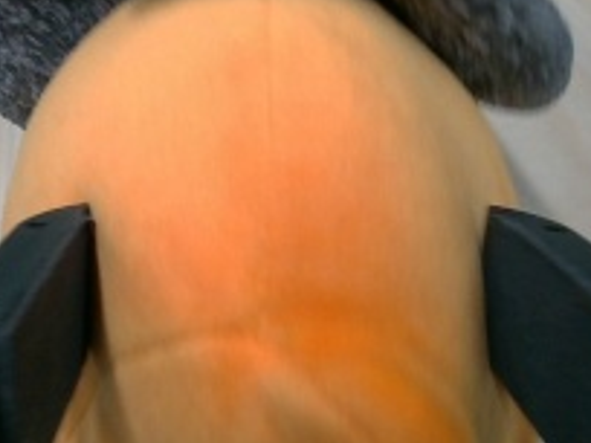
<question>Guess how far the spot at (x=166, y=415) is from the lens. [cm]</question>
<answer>7.7 centimetres</answer>
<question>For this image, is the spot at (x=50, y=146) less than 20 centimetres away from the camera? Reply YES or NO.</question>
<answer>YES</answer>
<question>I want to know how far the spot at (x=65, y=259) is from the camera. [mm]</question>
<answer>75 millimetres</answer>
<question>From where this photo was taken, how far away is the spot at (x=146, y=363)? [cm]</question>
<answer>7.8 centimetres</answer>
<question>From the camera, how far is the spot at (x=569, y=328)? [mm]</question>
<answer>77 millimetres</answer>
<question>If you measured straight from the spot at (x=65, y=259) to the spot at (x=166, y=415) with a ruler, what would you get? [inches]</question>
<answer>0.9 inches</answer>
